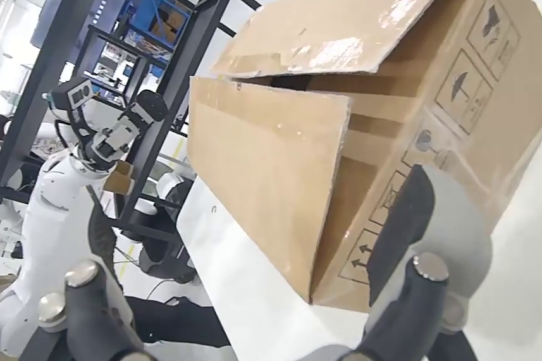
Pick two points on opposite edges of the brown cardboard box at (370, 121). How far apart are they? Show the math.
True size ~ 27.3 cm
Opposite edges: (230, 212), (539, 13)
Apparent size = sqrt((539 - 230)**2 + (212 - 13)**2) = 368 px
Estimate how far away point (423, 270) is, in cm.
7.2
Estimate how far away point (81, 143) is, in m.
0.491
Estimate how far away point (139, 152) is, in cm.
100.4
